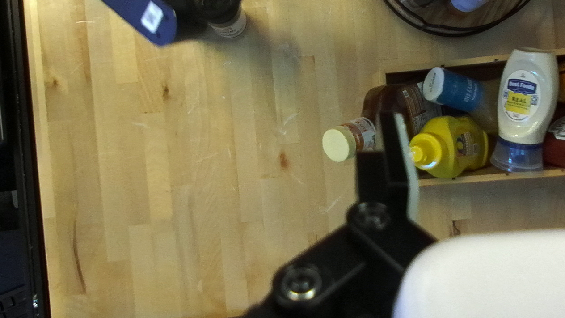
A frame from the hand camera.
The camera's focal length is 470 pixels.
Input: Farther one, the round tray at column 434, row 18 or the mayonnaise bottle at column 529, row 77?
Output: The round tray is the farther one.
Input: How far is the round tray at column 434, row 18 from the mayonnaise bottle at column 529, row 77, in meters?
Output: I get 0.160 meters.
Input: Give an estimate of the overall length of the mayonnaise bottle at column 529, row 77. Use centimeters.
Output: It measures roughly 13.8 centimeters.
